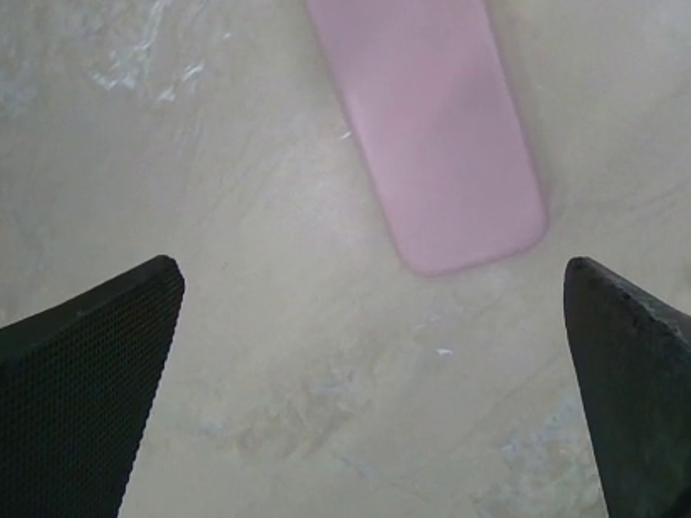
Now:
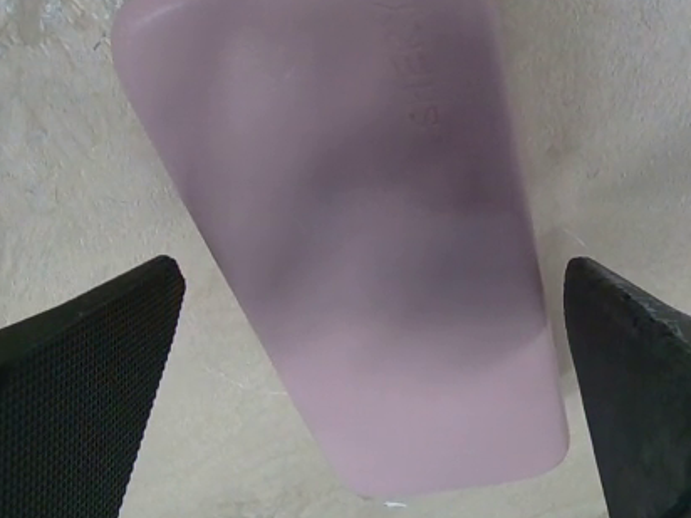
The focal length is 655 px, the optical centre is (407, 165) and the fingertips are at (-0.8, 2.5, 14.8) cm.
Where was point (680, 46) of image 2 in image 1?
out of view
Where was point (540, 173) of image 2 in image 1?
[508, 30]
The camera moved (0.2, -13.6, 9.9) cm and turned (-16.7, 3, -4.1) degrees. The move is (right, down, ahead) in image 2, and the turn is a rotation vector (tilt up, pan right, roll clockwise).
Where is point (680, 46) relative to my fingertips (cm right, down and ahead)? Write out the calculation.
Match in image 1: out of view, so can't triangulate
Estimated depth ≈ 14.4 cm
Right of the camera = (x - centre x) * depth / focal length = (680 - 407) * 14.4 / 655 = 6.0 cm
Down from the camera = (y - centre y) * depth / focal length = (46 - 165) * 14.4 / 655 = -2.6 cm
From the fingertips = (right, down, depth) - fingertips = (6.0, -2.6, 14.4) - (-0.8, 2.5, 14.8) = (6.8, -5.1, -0.4) cm
Would the fingertips close on that exact spot? no
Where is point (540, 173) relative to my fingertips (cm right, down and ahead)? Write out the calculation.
Match in image 1: (508, 30)
Lens distortion: small
Corrected for the turn = (508, 30) rotated by (16.7, -3, 4.1) degrees = (500, -179)
Parallax in y = -179 - 173 = -352 px
Pixels from centre = -179 - 165 = -344 px
Depth = (focal length * move down - pixels from centre * move ahead) / parallax = (655 * (-13.6) - (-344) * 9.9) / (-352) = (-8908 - (-3405.6)) / (-352) = -5502.4 / (-352) = 15.6 cm
Right of the camera = (x - centre x) * depth / focal length = (540 - 407) * 15.6 / 655 = 3.2 cm
Down from the camera = (y - centre y) * depth / focal length = (173 - 165) * 15.6 / 655 = 0.2 cm
From the fingertips = (right, down, depth) - fingertips = (3.2, 0.2, 15.6) - (-0.8, 2.5, 14.8) = (4.0, -2.3, 0.8) cm
Would the fingertips close on that exact spot? no
